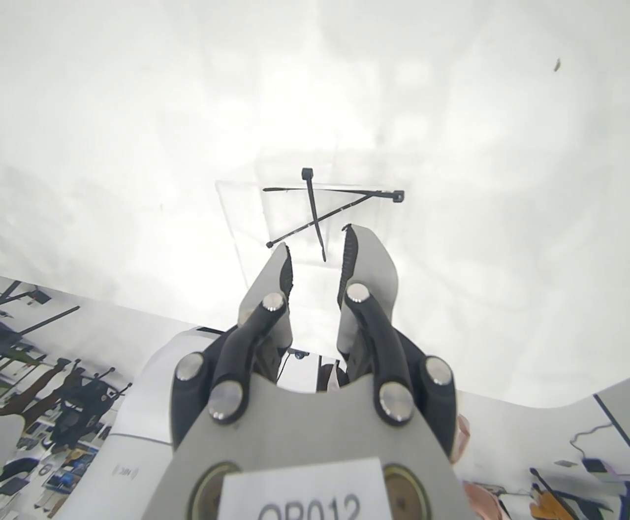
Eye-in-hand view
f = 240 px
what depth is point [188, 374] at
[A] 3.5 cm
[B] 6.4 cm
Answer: B
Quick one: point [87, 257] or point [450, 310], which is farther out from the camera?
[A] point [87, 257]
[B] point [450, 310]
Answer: A
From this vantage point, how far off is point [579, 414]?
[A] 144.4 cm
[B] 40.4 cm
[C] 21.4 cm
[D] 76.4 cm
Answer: A
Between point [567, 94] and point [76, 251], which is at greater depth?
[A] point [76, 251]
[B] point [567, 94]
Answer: A
